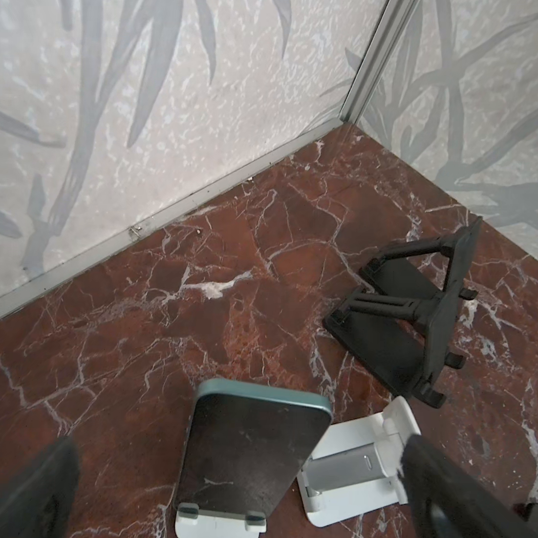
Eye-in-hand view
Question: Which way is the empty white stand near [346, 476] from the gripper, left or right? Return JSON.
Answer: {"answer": "right"}

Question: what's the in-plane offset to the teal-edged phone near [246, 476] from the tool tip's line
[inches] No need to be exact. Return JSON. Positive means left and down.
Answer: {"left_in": 0, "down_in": 4}

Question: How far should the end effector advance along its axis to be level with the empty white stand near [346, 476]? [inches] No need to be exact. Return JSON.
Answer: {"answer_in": 4}

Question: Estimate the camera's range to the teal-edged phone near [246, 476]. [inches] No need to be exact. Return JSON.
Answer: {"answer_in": 8}

